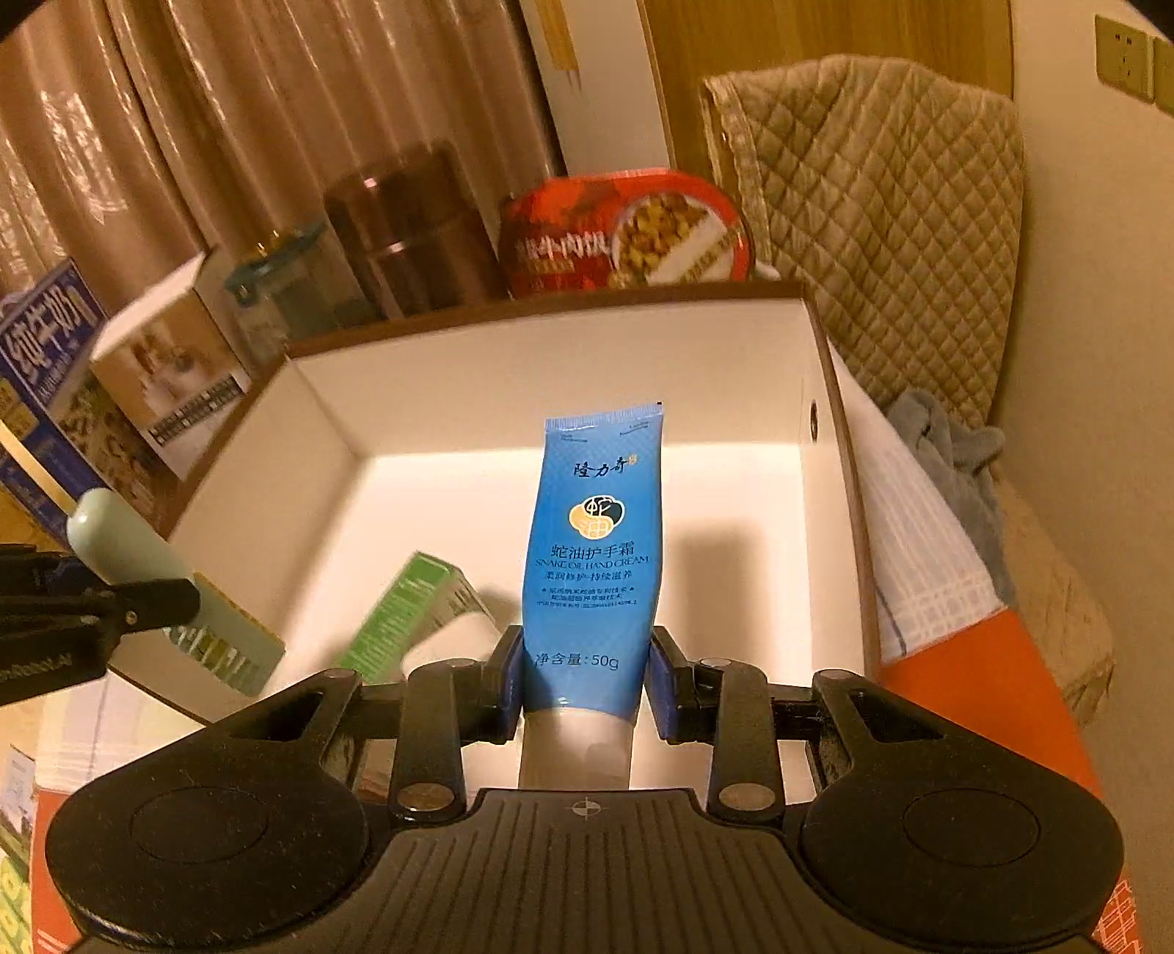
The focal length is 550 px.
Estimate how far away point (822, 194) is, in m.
0.431
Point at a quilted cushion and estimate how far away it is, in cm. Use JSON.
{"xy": [878, 177], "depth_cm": 41.4}
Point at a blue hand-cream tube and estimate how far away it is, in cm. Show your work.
Position in the image: (593, 558)
Opposite edges: (523, 592), (657, 599)
Span in pixels = sqrt((657 - 523)^2 + (599 - 592)^2) = 134 px
Physical span: about 3.5 cm
Depth = focal length * physical span / span in pixels = 550 * 3.5 / 134 = 14.4 cm
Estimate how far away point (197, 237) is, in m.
0.982
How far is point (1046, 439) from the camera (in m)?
0.602
